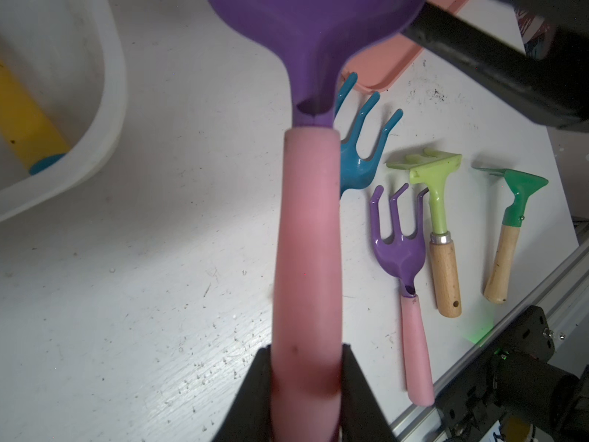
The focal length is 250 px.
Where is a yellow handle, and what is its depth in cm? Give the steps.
Position in the image: (496, 287)
Edges: (494, 302), (508, 226)
Size in pixels = √((508 − 494)² + (302 − 226)²) = 77 px
Real size ≈ 8.6 cm
Depth = focal length × real size ÷ size in pixels = 250 × 8.6 ÷ 77 = 27.9 cm
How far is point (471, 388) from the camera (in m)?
0.28
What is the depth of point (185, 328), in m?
0.20
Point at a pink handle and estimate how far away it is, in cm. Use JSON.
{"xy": [418, 369], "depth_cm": 24.9}
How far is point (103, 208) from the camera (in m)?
0.18
